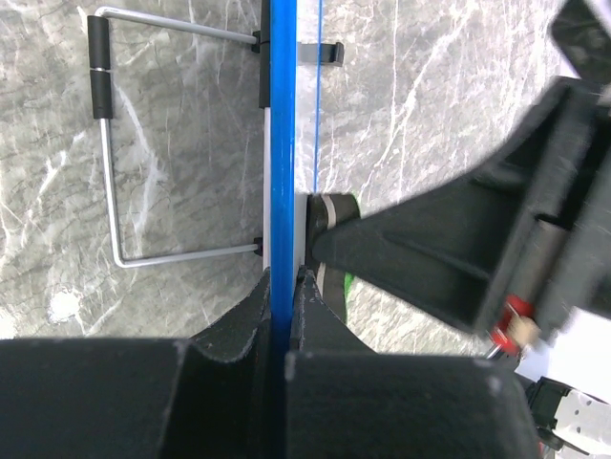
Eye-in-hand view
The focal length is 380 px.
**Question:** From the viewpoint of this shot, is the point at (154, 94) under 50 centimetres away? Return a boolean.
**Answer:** True

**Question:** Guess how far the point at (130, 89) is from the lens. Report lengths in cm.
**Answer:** About 22.5 centimetres

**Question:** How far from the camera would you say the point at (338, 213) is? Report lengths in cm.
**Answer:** About 17.2 centimetres

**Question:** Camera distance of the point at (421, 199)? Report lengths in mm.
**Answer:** About 155 millimetres

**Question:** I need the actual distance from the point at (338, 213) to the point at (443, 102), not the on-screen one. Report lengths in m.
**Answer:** About 0.308 metres

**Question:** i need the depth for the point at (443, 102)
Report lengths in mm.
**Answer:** About 412 millimetres

